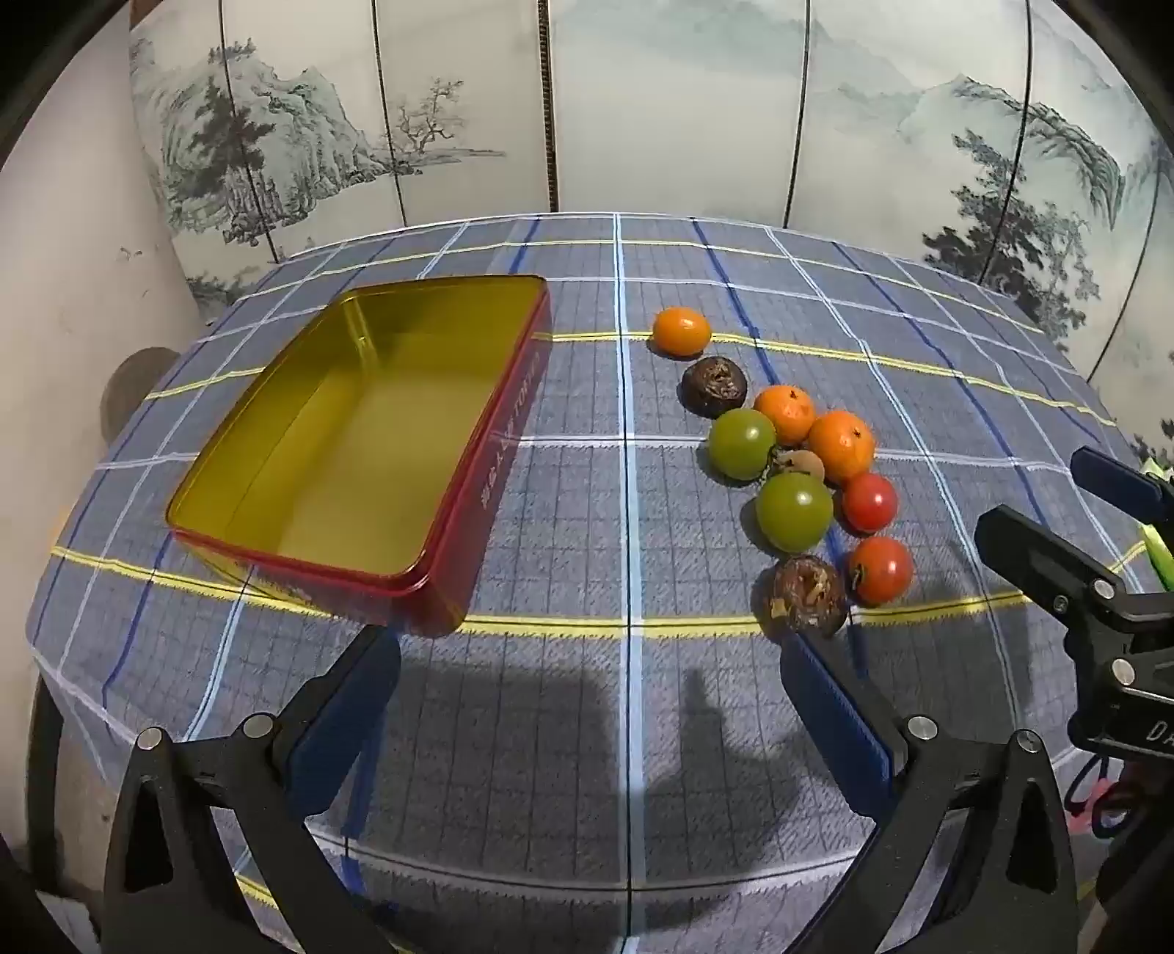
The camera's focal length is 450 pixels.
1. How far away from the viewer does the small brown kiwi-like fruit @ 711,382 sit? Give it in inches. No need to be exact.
10 inches.
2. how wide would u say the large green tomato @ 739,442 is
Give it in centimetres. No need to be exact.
3 centimetres.
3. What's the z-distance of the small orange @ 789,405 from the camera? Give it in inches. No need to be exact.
9 inches.
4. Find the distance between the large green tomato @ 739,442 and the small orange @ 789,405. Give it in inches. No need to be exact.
2 inches.
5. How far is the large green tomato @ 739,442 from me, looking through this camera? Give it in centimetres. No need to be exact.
21 centimetres.
